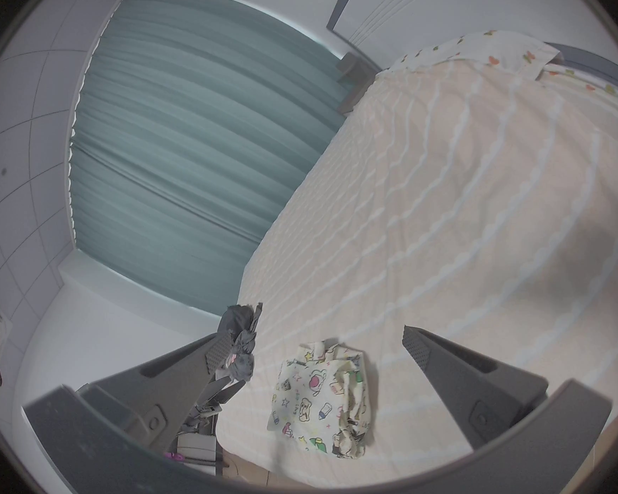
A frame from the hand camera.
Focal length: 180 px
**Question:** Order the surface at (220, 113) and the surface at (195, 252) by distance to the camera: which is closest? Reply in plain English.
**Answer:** The surface at (220, 113) is in front.

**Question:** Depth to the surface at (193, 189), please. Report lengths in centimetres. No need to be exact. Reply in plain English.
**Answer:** It's roughly 146 centimetres from the lens.

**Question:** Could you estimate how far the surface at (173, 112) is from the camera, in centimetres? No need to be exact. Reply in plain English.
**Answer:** 105 centimetres or so.

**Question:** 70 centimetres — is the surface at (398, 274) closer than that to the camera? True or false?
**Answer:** true

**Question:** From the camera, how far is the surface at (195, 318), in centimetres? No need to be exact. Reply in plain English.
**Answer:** Somewhere near 228 centimetres.

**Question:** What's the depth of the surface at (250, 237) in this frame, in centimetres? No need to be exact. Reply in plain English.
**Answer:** The camera is 181 centimetres from the surface at (250, 237).

